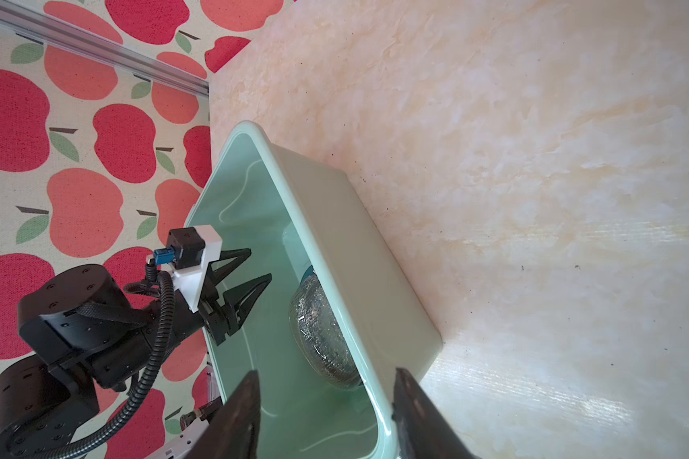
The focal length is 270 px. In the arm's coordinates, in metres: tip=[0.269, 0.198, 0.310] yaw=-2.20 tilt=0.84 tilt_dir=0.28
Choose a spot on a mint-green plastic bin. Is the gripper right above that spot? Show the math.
Mint-green plastic bin: at (253, 193)
Where the gripper would land: (492, 283)
Error right in the picture ≈ -0.306 m
Error up in the picture ≈ 0.113 m
Picture right, in the arm's axes = (cos(yaw), sin(yaw)) = (cos(-2.20), sin(-2.20)) = (-0.589, -0.808)
Picture up, in the arm's axes = (-sin(yaw), cos(yaw)) = (0.808, -0.589)
Move = error right · picture right + error up · picture up = -0.306 · (-0.589, -0.808) + 0.113 · (0.808, -0.589) = (0.272, 0.181) m
Target = tip + move = (0.269, 0.198) + (0.272, 0.181) = (0.541, 0.379) m
Distance to move = √(0.272² + 0.181²) = 0.327 m
Lined up (within 0.02 m)? 0.327 ≥ 0.02, so no
